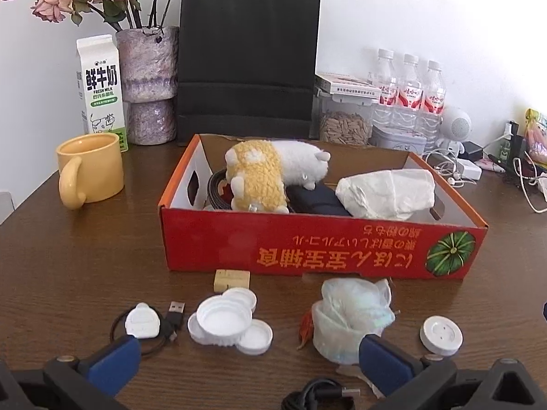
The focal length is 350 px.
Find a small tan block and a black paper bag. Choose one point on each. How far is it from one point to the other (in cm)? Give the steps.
Small tan block: pixel (232, 279), depth: about 30.6 cm
Black paper bag: pixel (247, 61), depth: about 55.2 cm
Gap in the image plane: about 36.9 cm
Depth gap = 55.2 - 30.6 = 24.6 cm
Straight-line distance = sqrt(gap in the image plane^2 + depth gap^2) = sqrt(36.9^2 + 24.6^2) = 44.3 cm
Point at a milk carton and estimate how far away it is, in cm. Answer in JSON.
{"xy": [101, 88], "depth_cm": 52.4}
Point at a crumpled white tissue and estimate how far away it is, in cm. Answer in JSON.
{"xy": [385, 194], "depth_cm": 34.3}
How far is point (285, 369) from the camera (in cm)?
24.4
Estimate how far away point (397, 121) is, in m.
0.657
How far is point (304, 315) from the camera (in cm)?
27.9
